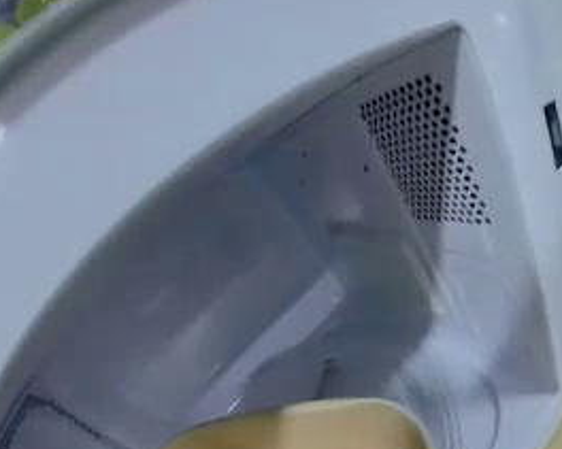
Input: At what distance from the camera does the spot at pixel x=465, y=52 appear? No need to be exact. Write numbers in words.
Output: Eighty-four millimetres.
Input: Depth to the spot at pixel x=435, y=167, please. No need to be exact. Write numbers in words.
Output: One hundred twenty-two millimetres.
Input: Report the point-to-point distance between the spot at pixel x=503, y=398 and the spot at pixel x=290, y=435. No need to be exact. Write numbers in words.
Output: One hundred thirty-three millimetres.
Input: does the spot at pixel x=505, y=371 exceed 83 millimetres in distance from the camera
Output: Yes.
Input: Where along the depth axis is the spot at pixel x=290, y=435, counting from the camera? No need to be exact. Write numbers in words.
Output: One hundred thirty-three millimetres.
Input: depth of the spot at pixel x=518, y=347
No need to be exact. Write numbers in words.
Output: One hundred twenty-eight millimetres.
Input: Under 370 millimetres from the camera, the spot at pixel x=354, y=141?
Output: Yes.
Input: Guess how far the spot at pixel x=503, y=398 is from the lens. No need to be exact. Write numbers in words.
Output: One hundred forty-two millimetres.
